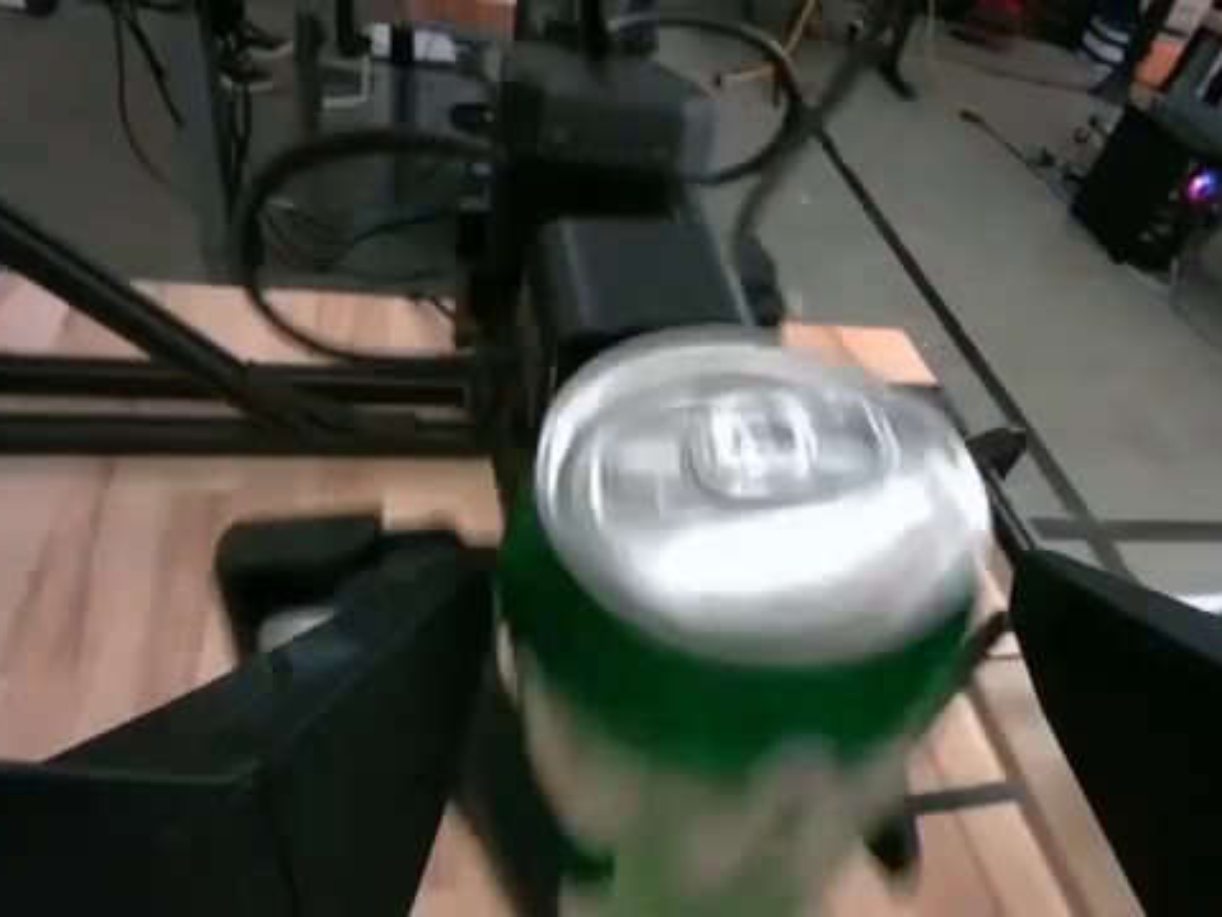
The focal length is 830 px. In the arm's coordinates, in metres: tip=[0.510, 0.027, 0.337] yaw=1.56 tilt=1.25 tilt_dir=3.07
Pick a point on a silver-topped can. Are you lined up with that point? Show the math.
Silver-topped can: pixel (747, 538)
Going straight down, the gripper lands at: (775, 591)
Gap right in the image ≈ -0.009 m
Gap up in the image ≈ -0.009 m (measured parallel to the ground, though from here the point appears above the landing spot)
Image right, in the arm's axes = (cos(yaw), sin(yaw)) = (cos(1.56), sin(1.56)) = (0.011, 1.000)
Image up, in the arm's axes = (-sin(yaw), cos(yaw)) = (-1.000, 0.011)
Move = gap right · image right + gap up · image up = -0.009 · (0.011, 1.000) + (-0.009) · (-1.000, 0.011) = (0.009, -0.009) m
New position = tip + move = (0.510, 0.027) + (0.009, -0.009) = (0.519, 0.018) m
Length of the move = √(0.009² + (-0.009)²) = 0.013 m
Lined up (within 0.02 m)? 0.013 < 0.02, so yes
